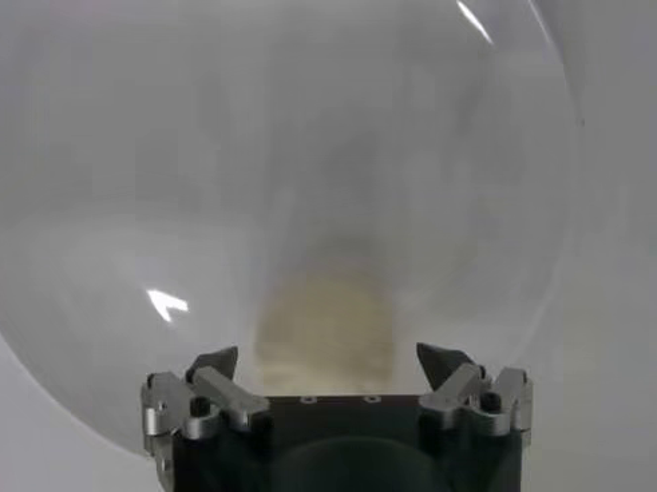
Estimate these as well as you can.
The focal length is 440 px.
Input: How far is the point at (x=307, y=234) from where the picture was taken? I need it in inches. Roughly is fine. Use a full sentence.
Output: From the viewpoint of this photo, the point at (x=307, y=234) is 10in away.
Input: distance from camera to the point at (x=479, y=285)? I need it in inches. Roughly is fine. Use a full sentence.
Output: Judging by eye, the point at (x=479, y=285) is 10in from the camera.
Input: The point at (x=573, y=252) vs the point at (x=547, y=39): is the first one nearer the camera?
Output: nope
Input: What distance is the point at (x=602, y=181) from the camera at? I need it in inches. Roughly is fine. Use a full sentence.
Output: The distance between the lens and the point at (x=602, y=181) is 11in.
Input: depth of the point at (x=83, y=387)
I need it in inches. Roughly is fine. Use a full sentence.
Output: Along the camera's viewing axis, the point at (x=83, y=387) is 9in out.
